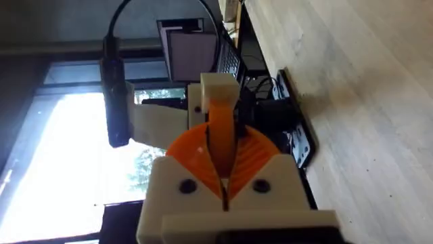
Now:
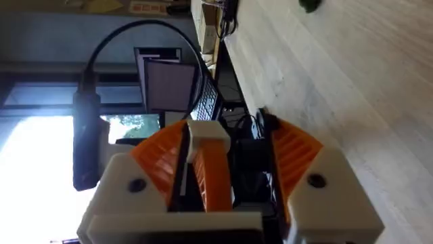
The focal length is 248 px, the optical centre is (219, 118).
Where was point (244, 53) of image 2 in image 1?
[264, 14]
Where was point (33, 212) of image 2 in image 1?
[78, 180]
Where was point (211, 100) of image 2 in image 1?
[234, 68]
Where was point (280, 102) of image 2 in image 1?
[300, 61]
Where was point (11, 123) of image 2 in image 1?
[51, 101]
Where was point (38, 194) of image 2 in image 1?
[80, 164]
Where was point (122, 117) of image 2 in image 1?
[150, 93]
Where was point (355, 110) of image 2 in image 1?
[373, 58]
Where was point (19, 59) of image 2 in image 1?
[52, 40]
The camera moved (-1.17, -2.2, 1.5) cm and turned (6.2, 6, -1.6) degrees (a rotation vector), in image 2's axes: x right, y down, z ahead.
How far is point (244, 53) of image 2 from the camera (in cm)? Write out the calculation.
Match in image 1: (264, 14)
Lens distortion: small
With the camera's turn undone = (264, 14) rotated by (-6.2, -6, 1.6) degrees = (239, 46)
Shift in y = 46 - 53 = -7 px, too small to triangulate
Depth ≈ 64.6 cm
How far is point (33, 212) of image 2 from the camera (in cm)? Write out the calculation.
Match in image 1: (78, 180)
Lens distortion: small
With the camera's turn undone = (78, 180) rotated by (-6.2, -6, 1.6) degrees = (33, 210)
Shift in y = 210 - 212 = -2 px, too small to triangulate
Depth ≈ 282.3 cm
